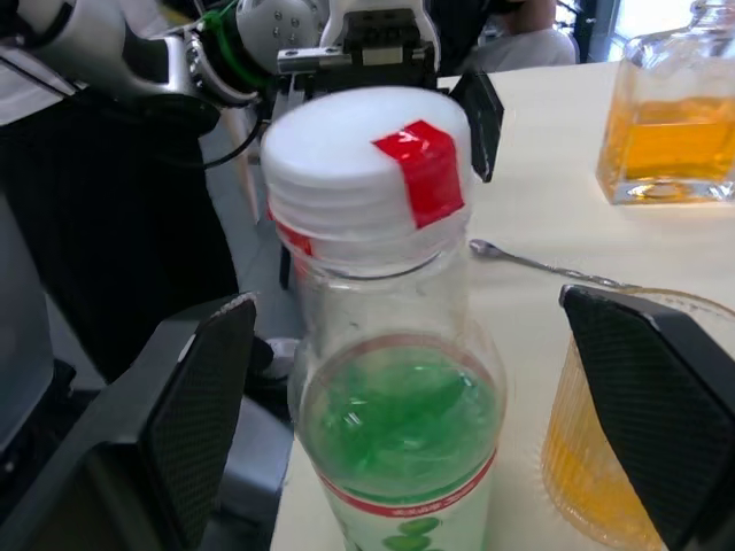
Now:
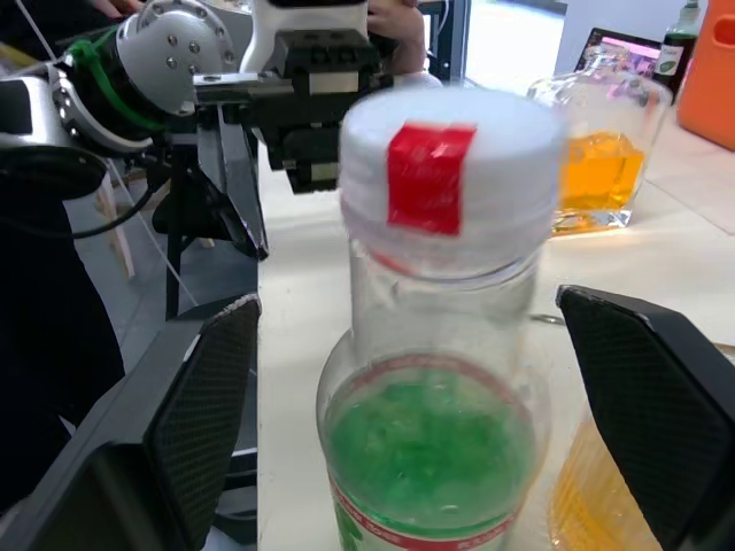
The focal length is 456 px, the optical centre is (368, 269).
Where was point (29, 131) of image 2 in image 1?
[167, 81]
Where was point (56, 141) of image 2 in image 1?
[185, 91]
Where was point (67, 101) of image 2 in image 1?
[196, 59]
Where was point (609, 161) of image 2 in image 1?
[712, 126]
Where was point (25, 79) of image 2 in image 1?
[167, 39]
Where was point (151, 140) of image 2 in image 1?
[256, 94]
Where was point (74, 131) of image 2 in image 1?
[199, 83]
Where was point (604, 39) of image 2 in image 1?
out of view
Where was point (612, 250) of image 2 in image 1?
[702, 224]
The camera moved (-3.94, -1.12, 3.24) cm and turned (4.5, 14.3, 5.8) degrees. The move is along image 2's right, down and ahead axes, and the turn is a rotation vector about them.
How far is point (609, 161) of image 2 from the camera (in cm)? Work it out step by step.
Match in image 1: (712, 126)
Lens distortion: small
Without the rotation = (712, 126) rotated by (-4.5, -14.3, -5.8) degrees = (543, 157)
Parallax in x = 543 - 609 = -66 px
Pixels from centre = 543 - 368 = 175 px
Depth = (focal length × move right - pixels from centre × move ahead) / parallax = (456 × (-3.94) - 175 × 3.24) / (-66) = (-1796.64 - 567) / (-66) = -2363.64 / (-66) = 35.8 cm
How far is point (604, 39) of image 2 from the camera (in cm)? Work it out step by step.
Match in image 1: out of view, so can't triangulate
Depth ≈ 96.8 cm
